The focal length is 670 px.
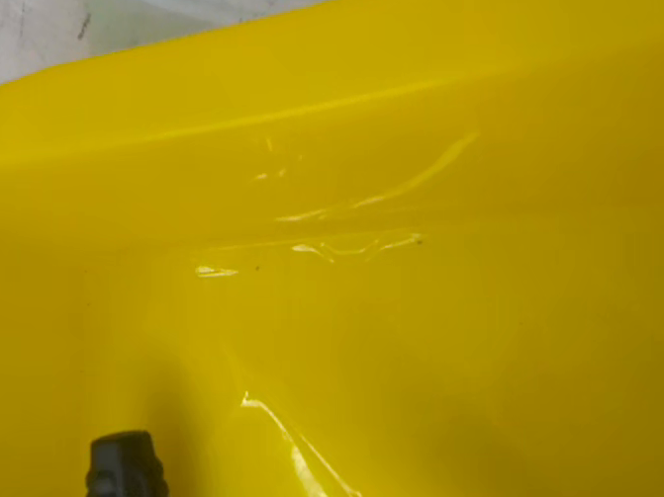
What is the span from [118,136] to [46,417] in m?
0.091

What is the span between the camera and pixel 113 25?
0.210 meters

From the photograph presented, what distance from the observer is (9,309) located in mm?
156

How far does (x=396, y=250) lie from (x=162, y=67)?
7.3cm

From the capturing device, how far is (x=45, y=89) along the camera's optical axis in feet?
0.376

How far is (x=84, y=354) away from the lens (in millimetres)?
176

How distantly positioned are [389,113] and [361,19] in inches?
0.52

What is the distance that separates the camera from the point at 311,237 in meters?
0.165

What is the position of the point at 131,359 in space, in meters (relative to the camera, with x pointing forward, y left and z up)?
(0.177, 0.056, -0.029)

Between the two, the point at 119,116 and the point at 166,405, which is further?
the point at 166,405

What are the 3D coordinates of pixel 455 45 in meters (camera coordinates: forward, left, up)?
(0.095, -0.016, 0.026)

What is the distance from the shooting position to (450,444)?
151 mm

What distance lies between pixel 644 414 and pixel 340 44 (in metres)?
0.093

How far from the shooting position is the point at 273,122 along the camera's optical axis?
103 millimetres

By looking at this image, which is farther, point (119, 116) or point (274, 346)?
point (274, 346)

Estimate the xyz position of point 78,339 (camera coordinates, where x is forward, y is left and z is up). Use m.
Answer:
(0.175, 0.070, -0.024)

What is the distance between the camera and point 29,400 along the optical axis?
160mm

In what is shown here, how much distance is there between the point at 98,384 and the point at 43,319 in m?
0.024

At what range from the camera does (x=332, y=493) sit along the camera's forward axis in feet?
0.517

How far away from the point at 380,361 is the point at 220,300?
0.045 m
